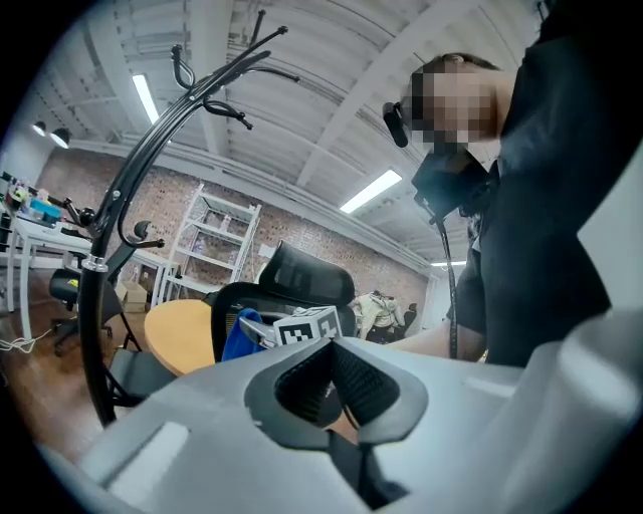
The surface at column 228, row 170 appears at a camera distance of 229 cm.
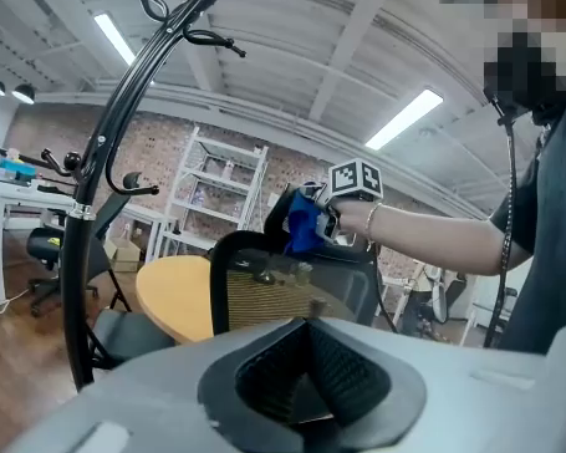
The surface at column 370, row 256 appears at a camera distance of 53 cm.
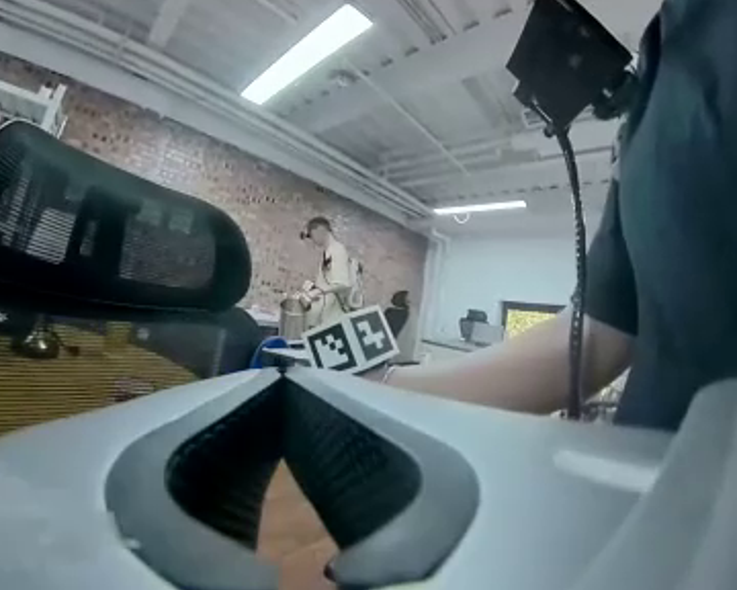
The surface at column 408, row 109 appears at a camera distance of 282 cm.
